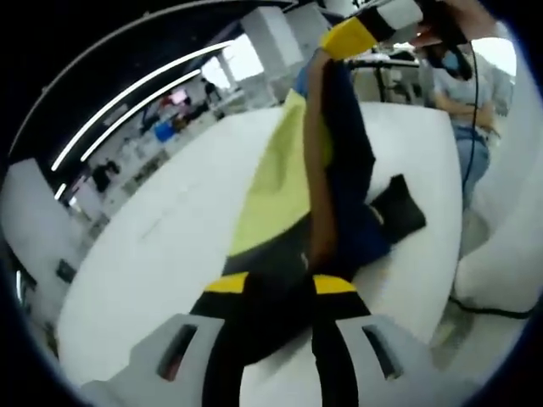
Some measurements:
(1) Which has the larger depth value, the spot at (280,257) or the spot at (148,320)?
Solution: The spot at (148,320) is the more distant one.
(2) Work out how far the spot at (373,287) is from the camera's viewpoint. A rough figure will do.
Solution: 15 cm.
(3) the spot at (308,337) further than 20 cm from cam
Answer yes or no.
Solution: no
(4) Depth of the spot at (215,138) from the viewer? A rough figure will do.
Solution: Estimated at 75 cm.
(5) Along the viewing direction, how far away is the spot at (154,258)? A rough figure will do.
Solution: 31 cm, roughly.
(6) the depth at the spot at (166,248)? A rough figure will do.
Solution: I'd estimate 31 cm.
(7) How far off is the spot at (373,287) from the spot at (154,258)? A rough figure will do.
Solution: About 40 cm, straight-line.
